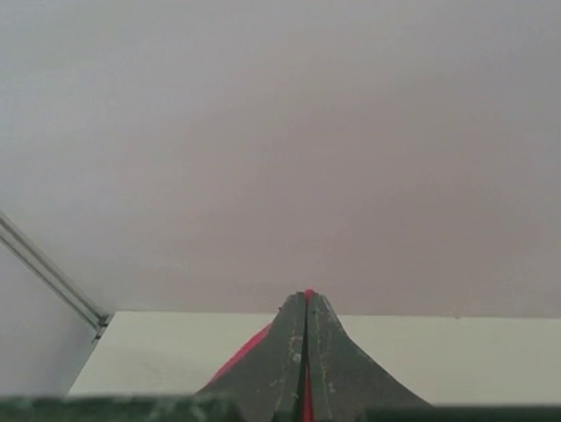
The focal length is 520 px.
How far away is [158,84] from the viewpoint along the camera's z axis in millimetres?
618

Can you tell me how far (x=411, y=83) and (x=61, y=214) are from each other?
2.055 ft

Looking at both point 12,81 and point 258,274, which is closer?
point 12,81

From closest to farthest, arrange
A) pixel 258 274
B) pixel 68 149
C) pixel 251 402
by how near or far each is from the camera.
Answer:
1. pixel 251 402
2. pixel 68 149
3. pixel 258 274

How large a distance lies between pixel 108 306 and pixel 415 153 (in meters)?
0.76

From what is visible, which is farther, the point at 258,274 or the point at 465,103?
the point at 258,274

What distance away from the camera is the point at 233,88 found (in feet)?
1.93

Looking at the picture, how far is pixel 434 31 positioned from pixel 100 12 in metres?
0.35

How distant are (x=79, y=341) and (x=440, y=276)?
2.533 feet

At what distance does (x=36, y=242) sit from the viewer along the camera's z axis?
0.97 m

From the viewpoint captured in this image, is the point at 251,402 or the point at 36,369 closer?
the point at 251,402

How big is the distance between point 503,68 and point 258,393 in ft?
1.56

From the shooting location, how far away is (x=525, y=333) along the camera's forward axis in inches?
27.25

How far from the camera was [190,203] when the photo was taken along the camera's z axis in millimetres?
754

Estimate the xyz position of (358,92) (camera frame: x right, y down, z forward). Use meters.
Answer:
(0.081, -0.122, 0.541)

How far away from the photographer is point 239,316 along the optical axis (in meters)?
0.94

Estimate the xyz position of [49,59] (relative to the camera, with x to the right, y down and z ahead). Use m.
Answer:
(-0.272, -0.179, 0.641)

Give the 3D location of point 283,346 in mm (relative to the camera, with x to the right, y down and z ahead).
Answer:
(1, 27, 102)

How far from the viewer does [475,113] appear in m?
0.52

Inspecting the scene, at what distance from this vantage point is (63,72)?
64.9 centimetres

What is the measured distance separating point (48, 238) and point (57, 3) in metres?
0.49

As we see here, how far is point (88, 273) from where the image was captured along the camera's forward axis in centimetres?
99.7

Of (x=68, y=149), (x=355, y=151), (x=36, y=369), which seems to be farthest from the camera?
(x=36, y=369)
